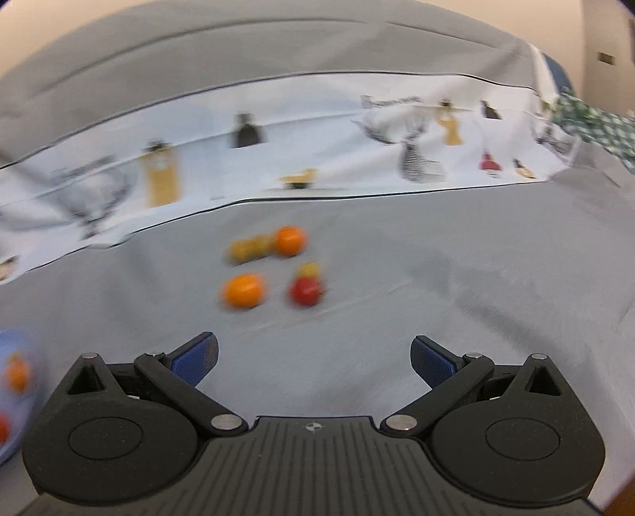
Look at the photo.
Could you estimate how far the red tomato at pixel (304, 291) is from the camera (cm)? ~28.8 cm
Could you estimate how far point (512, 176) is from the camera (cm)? ~57.5 cm
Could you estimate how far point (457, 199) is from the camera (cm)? ~46.8 cm
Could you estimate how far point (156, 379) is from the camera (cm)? ~7.1 cm
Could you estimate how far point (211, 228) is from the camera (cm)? ~37.1 cm
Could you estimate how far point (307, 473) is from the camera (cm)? ~4.3 cm
